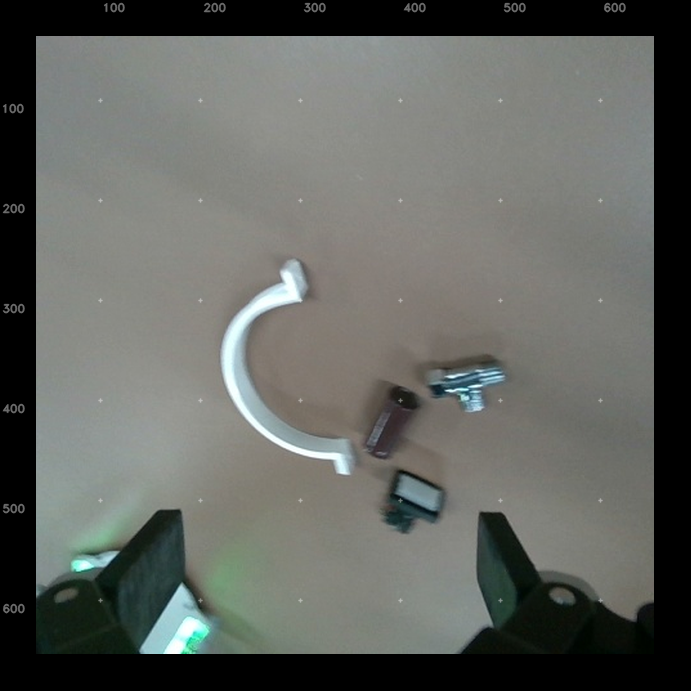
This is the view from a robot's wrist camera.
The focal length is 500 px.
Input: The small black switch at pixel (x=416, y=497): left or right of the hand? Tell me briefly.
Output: I'm going with right.
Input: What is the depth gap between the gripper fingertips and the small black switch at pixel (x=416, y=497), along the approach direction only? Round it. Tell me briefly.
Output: Something like 28 cm.
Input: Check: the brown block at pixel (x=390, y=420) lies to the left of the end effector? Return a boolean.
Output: false
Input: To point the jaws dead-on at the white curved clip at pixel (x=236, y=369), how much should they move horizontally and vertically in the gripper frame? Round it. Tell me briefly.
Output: You'd go 10 cm left and 2 cm up.
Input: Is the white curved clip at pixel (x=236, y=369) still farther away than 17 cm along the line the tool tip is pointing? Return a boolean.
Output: true
